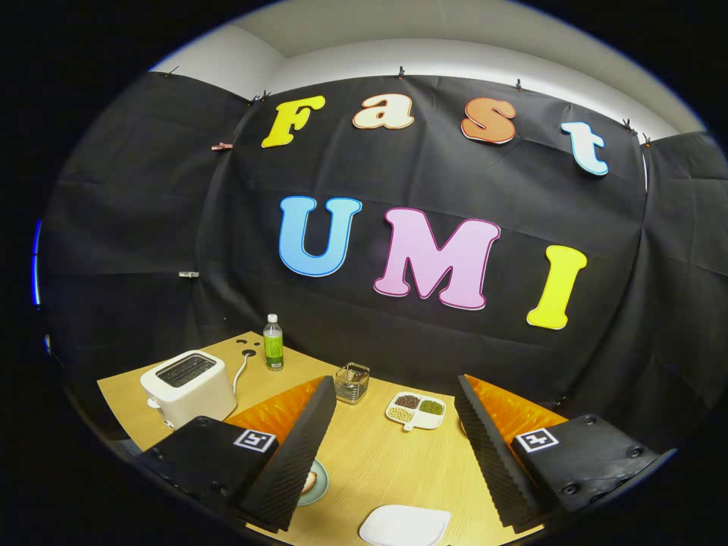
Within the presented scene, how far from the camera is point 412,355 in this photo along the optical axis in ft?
2.48

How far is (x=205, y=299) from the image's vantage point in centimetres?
101.3

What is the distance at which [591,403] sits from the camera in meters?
0.48

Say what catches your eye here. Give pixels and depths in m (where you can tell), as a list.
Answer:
- white plate (405, 525)
- small wire basket (352, 381)
- white toaster (183, 386)
- wooden table (394, 462): 0.363 m
- white divided dish (415, 410): 0.542 m
- greenish plate (319, 484)

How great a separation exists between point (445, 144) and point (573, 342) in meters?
0.88

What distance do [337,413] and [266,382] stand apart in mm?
238

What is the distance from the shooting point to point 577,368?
1.875 feet

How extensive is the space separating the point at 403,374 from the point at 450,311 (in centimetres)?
30.0

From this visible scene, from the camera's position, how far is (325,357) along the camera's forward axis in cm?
86.4

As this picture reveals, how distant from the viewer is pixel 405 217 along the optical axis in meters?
0.73

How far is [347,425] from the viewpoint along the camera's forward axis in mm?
492

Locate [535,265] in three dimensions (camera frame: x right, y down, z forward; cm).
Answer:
(51.1, -3.3, 61.8)

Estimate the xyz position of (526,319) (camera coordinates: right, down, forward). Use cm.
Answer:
(49.5, 16.4, 63.4)

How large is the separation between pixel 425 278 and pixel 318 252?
368 millimetres

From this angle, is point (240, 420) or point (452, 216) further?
point (452, 216)

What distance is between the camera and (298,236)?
2.818 feet

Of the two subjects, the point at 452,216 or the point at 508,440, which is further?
the point at 452,216

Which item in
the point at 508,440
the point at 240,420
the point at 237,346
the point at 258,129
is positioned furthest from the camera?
the point at 258,129
